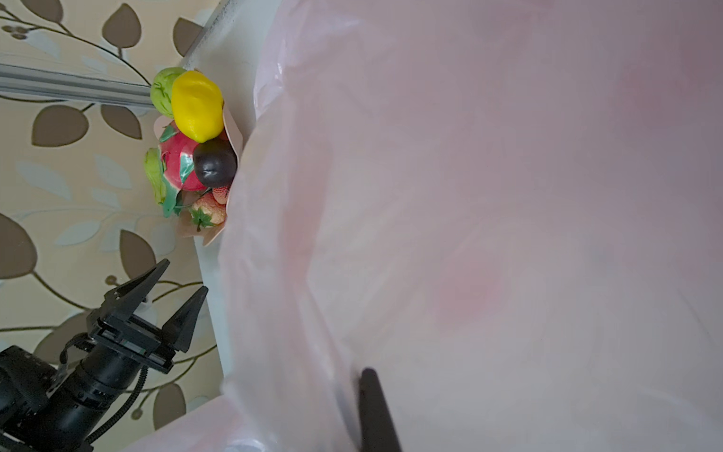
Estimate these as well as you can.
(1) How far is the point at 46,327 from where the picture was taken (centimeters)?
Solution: The point at 46,327 sits about 52.4 cm away.
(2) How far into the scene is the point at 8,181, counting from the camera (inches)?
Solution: That's 20.4 in.
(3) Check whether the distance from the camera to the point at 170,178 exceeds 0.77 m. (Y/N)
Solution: N
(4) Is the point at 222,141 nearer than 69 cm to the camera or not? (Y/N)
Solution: Y
